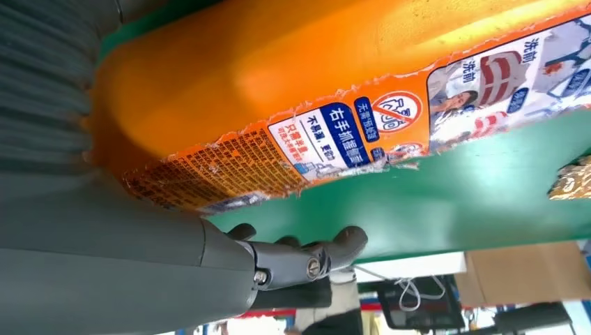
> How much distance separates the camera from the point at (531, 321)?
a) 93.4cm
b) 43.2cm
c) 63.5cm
c) 63.5cm
